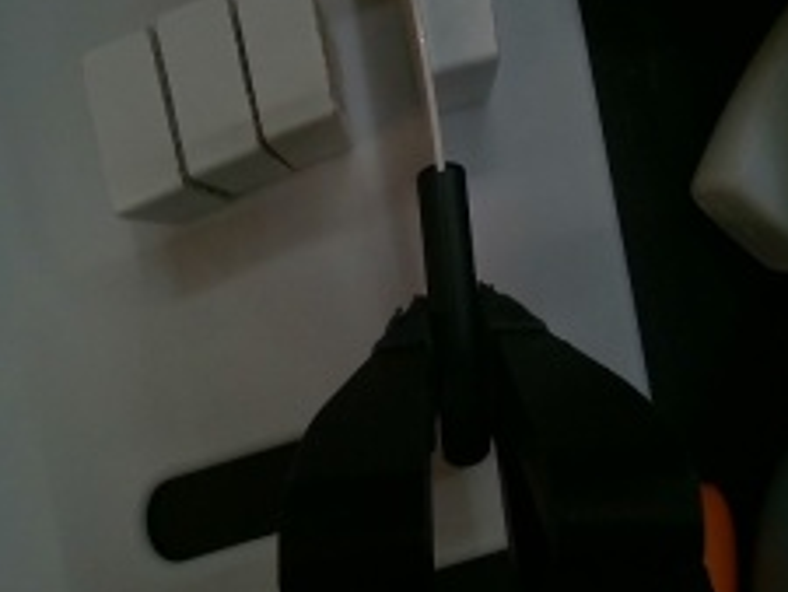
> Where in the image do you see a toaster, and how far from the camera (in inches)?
I can't answer that: there isn't a toaster in the photo.
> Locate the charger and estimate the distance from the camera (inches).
The camera can't see the charger from here.
